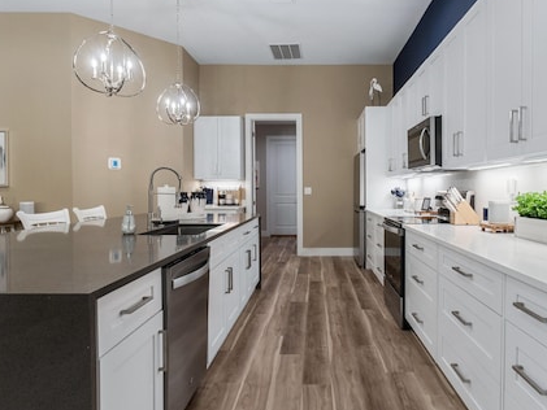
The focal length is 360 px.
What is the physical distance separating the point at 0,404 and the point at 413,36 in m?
5.12

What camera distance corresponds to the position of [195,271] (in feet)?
5.99

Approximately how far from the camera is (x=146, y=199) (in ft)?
17.5

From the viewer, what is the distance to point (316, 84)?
5935 millimetres

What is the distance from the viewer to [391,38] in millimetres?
4766

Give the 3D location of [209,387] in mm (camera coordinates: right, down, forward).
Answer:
(-347, 1043, 2130)

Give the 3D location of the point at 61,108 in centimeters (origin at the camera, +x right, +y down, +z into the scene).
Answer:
(-257, -120, 477)

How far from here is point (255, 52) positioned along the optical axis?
18.1 feet

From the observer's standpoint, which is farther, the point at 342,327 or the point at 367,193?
the point at 367,193

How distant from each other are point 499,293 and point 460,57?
179 centimetres

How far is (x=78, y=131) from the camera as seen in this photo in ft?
15.7

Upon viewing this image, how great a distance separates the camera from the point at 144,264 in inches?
55.6

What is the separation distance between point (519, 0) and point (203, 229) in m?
2.43

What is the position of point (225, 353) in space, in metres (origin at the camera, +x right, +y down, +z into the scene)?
(-0.31, 1.03, 2.55)

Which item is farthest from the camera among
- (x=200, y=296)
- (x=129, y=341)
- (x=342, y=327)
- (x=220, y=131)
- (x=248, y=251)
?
(x=220, y=131)

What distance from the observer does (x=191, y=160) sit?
5905 mm

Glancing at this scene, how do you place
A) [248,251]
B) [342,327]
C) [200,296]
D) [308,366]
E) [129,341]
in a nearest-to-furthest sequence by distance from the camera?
1. [129,341]
2. [200,296]
3. [308,366]
4. [342,327]
5. [248,251]

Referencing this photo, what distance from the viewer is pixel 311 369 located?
2.27 m

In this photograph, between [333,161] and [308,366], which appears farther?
[333,161]

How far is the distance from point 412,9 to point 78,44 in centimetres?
414

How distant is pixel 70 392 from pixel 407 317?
236 centimetres

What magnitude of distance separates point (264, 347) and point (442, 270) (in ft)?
4.56

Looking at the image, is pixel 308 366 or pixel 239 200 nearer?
pixel 308 366
